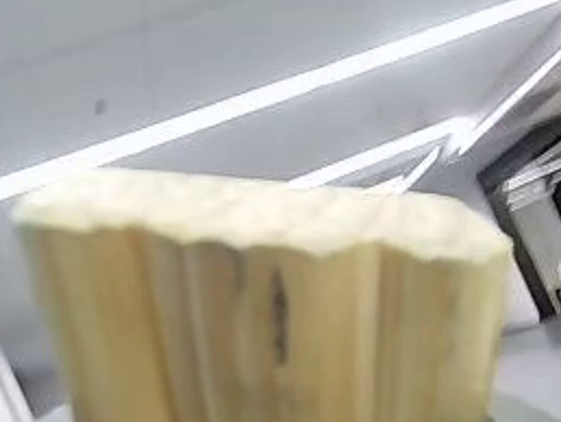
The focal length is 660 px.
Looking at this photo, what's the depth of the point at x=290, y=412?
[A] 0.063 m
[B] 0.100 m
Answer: [A] 0.063 m
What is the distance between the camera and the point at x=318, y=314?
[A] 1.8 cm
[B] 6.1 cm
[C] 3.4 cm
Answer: [B] 6.1 cm
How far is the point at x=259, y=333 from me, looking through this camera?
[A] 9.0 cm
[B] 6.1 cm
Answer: [B] 6.1 cm
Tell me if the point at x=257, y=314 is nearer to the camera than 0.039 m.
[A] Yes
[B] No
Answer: [B] No
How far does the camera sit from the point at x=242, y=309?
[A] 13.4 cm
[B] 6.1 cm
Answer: [B] 6.1 cm
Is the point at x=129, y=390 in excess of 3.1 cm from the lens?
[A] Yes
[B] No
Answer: [A] Yes
